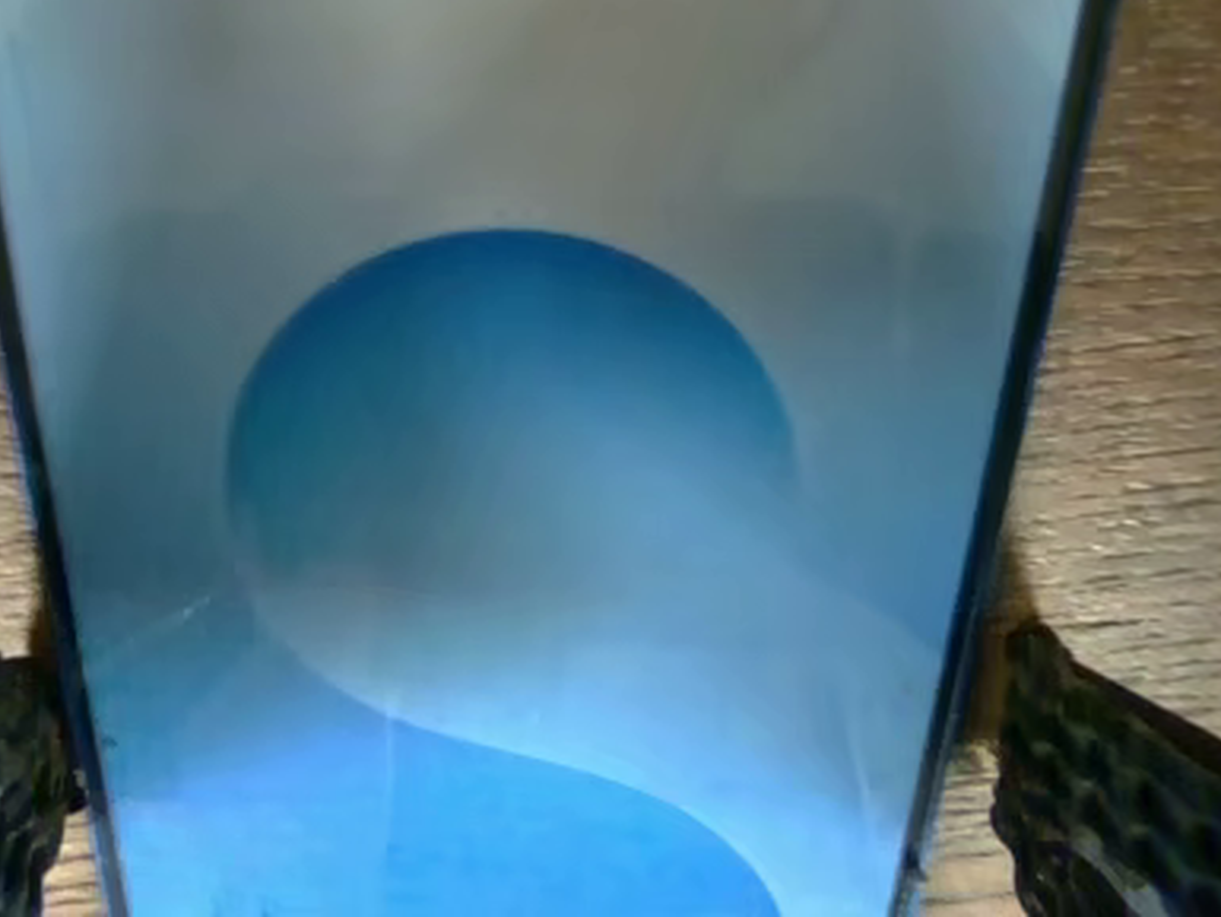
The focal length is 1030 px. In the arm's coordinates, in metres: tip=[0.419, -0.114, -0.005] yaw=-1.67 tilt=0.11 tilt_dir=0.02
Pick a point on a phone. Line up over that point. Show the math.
Phone: at (528, 103)
Spot straight below the gripper: (532, 713)
Gap right in the picture ≈ -0.001 m
Gap up in the picture ≈ 0.056 m
Picture right, in the arm's axes = (cos(yaw), sin(yaw)) = (cos(-1.67), sin(-1.67)) = (-0.099, -0.995)
Picture up, in the arm's axes = (-sin(yaw), cos(yaw)) = (0.995, -0.099)
Move = gap right × picture right + gap up × picture up = -0.001 × (-0.099, -0.995) + 0.056 × (0.995, -0.099) = (0.056, -0.005) m
New position = tip + move = (0.419, -0.114) + (0.056, -0.005) = (0.475, -0.119) m
Distance to move = √(0.056² + (-0.005)²) = 0.056 m
Already lined up (within 0.02 m)? 0.056 ≥ 0.02, so no
